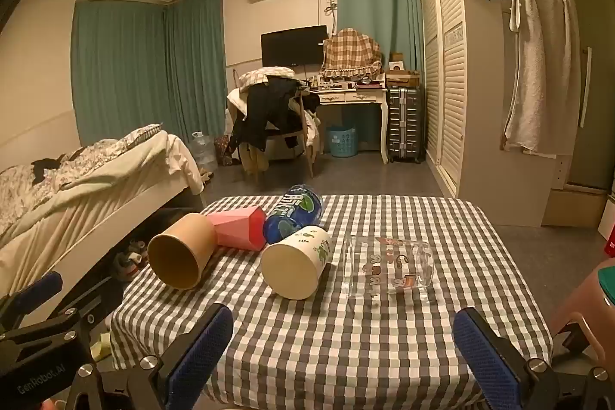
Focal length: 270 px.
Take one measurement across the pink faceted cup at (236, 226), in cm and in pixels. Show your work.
True size ≈ 5.9 cm
Opposite edges: (236, 209), (236, 248)
Size in the image = 248 - 209 = 39 px
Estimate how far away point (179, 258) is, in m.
0.352
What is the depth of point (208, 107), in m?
2.871
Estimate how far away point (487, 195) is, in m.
1.311
